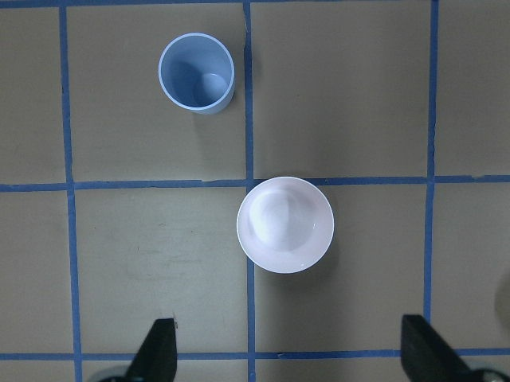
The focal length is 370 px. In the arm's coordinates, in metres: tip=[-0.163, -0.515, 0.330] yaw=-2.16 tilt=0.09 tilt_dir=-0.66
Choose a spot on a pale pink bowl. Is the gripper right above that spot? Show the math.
Pale pink bowl: at (284, 225)
Spot straight below the gripper: (267, 229)
Gap right in the picture ≈ 0.023 m
Gap up in the picture ≈ 0.005 m
Picture right, in the arm's axes = (cos(yaw), sin(yaw)) = (cos(-2.16), sin(-2.16)) = (-0.556, -0.831)
Picture up, in the arm's axes = (-sin(yaw), cos(yaw)) = (0.831, -0.556)
Move = gap right × picture right + gap up × picture up = 0.023 × (-0.556, -0.831) + 0.005 × (0.831, -0.556) = (-0.009, -0.022) m
Goal = tip + move = (-0.163, -0.515) + (-0.009, -0.022) = (-0.172, -0.537) m
Length of the move = √((-0.009)² + (-0.022)²) = 0.024 m
Lined up (within 0.02 m)? 0.024 ≥ 0.02, so no
